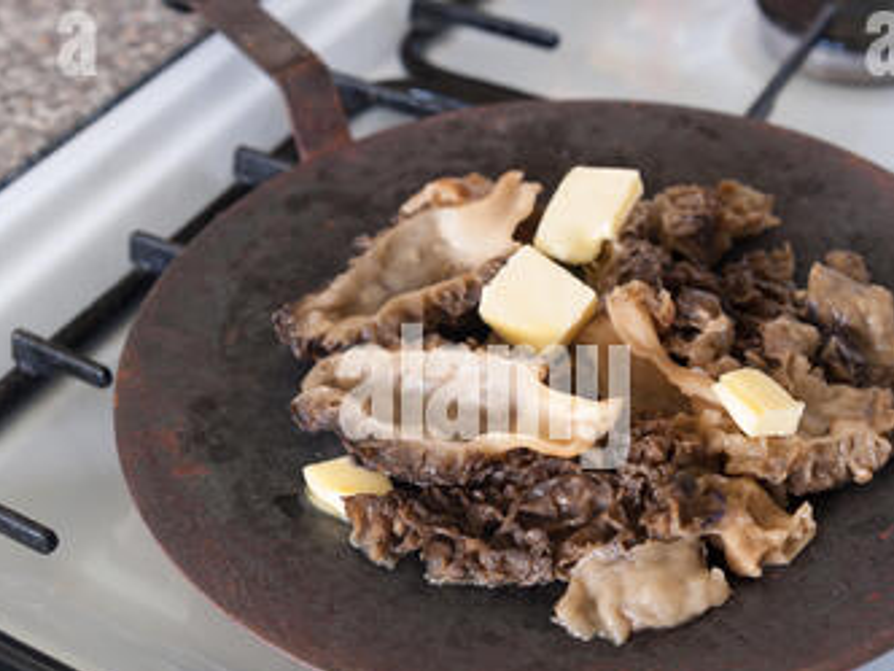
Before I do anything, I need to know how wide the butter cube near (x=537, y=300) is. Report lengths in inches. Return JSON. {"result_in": 0.9}
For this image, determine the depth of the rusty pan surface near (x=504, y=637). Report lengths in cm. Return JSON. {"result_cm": 49.9}
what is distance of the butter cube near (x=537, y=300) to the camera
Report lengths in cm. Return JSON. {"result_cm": 54.0}
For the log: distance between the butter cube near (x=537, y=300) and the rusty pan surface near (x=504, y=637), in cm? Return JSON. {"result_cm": 9.3}
